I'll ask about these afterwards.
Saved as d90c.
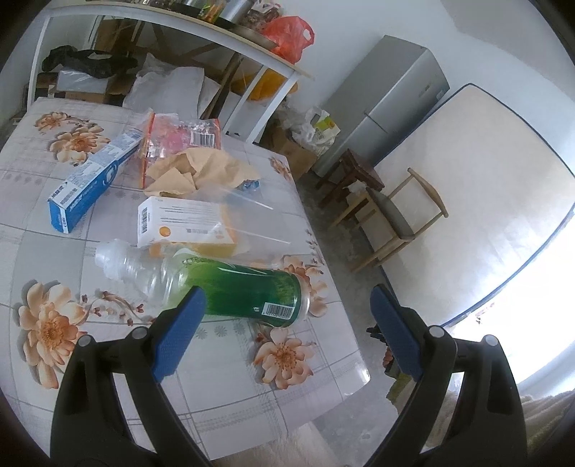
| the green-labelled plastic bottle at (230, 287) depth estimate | 0.7 ft |
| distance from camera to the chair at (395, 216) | 4.3 ft |
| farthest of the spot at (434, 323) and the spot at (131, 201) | the spot at (434, 323) |
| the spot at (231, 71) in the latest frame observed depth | 4.1 ft |
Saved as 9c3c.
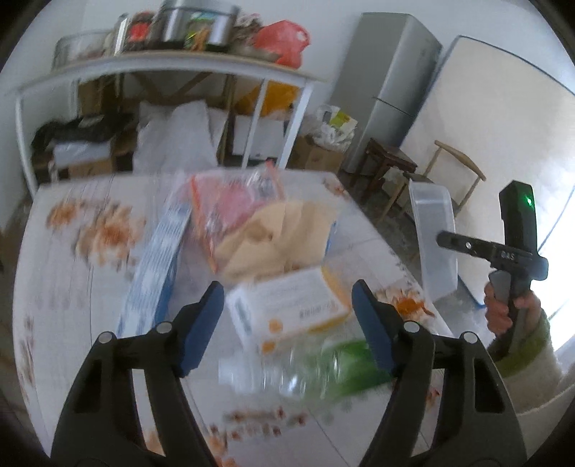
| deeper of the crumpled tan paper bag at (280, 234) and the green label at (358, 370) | the crumpled tan paper bag |
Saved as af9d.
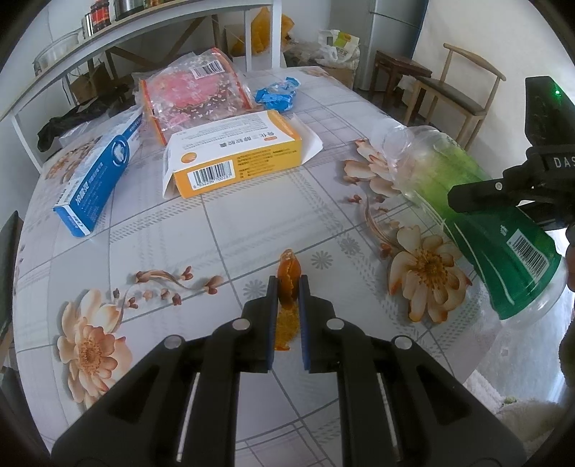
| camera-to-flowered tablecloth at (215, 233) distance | 0.5 ft |
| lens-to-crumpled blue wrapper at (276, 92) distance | 0.9 ft |
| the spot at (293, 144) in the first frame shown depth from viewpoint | 4.8 ft |
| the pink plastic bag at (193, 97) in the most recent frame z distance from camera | 0.8 ft |
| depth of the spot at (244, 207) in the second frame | 1.0 ft |
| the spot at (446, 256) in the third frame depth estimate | 0.5 ft |
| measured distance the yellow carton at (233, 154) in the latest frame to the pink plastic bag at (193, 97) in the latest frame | 0.5 ft |
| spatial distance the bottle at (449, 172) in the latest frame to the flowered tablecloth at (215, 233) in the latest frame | 0.6 ft |
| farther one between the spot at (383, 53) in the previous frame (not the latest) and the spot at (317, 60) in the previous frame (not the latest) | the spot at (317, 60) in the previous frame (not the latest) |
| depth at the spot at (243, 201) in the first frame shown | 1.3 ft |
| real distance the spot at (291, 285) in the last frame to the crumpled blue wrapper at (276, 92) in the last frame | 0.9 ft |
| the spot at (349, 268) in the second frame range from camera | 1.1 ft |
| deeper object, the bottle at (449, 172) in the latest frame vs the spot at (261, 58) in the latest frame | the spot at (261, 58) in the latest frame |
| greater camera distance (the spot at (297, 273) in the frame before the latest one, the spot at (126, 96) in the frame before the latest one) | the spot at (126, 96) in the frame before the latest one |
